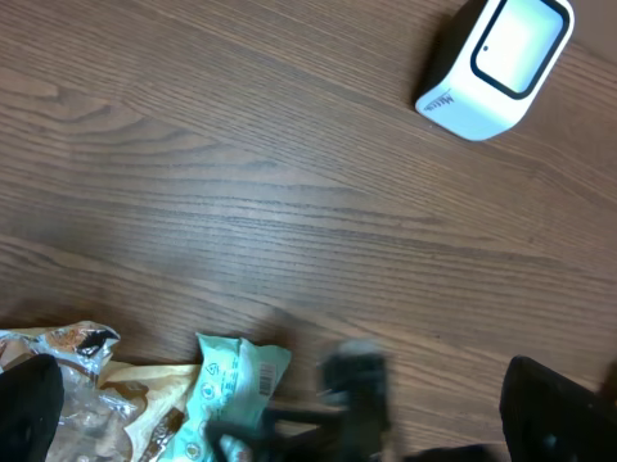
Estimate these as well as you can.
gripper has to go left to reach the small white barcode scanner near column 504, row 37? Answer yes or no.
no
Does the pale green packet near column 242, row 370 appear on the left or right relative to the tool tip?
Left, judging by the image.
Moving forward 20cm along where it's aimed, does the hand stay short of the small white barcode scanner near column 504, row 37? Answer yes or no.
yes
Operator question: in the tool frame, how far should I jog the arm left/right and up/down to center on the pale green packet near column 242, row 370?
The sideways and vertical offset from the gripper's axis to the pale green packet near column 242, row 370 is 0.029m left and 0.176m down.
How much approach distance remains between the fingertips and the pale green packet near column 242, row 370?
0.183m or so.
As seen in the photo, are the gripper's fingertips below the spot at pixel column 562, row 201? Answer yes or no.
Yes.
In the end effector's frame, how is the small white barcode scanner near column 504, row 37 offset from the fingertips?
It's 0.199m right, 0.066m up and 0.331m forward in the gripper's frame.
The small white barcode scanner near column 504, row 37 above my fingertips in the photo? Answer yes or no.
Yes.
